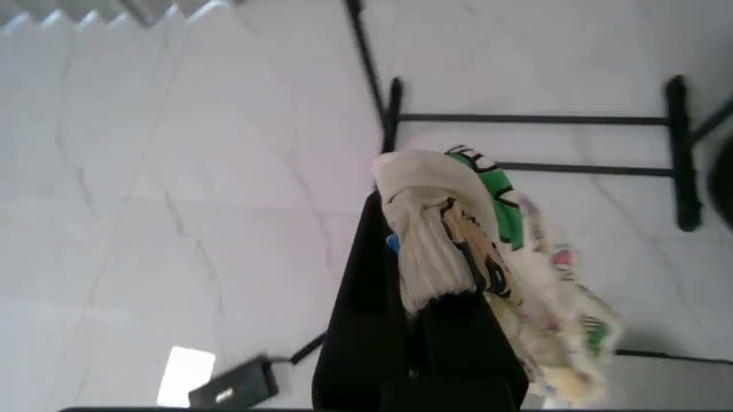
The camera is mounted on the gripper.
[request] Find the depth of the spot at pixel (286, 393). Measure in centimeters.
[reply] The camera is 88.5 cm from the spot at pixel (286, 393).
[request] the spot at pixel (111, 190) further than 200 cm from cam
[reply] no
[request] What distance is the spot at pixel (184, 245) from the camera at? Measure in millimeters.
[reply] 1093 mm.
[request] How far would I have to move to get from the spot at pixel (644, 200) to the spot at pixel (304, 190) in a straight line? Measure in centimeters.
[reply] I'd say 86.2 cm.
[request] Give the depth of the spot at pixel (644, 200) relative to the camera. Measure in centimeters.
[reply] I'd estimate 88.0 cm.
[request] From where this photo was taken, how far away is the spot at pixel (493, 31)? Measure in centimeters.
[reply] 114.0 cm.
